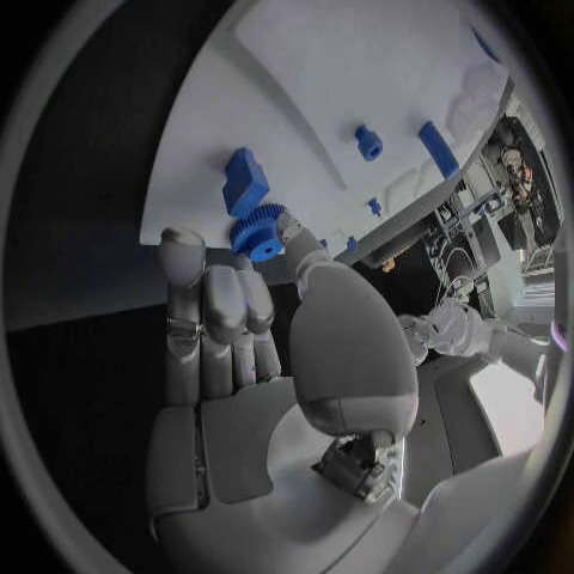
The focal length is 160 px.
The chunky blue block seen at (x=245, y=182) sits 3 inches from the camera.
By my estimate, the blue gear seen at (x=261, y=233) is 5 inches from the camera.
The real-world distance between the chunky blue block seen at (x=245, y=182) and the spot at (x=245, y=146) is approximately 1 inch.
The camera depth at the spot at (x=236, y=185) is 3 inches.
The straight-line distance between the spot at (x=358, y=195) and the blue gear seen at (x=261, y=233) is 5 inches.
